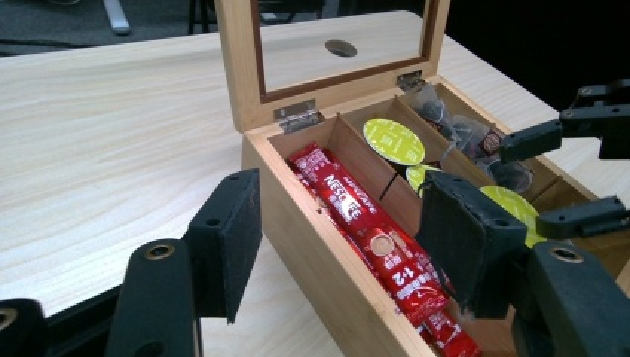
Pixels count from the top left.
Q1. Is point [146, 109] or point [171, 213] the nearer one? Return JSON.
A1. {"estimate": "point [171, 213]"}

Q2. Of the two, point [479, 98] and point [479, 268], which one is farther back? Return JSON.
A2. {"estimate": "point [479, 98]"}

Q3. Which would the camera see as farther away: point [57, 165] or point [149, 278]? Return JSON.
A3. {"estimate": "point [57, 165]"}

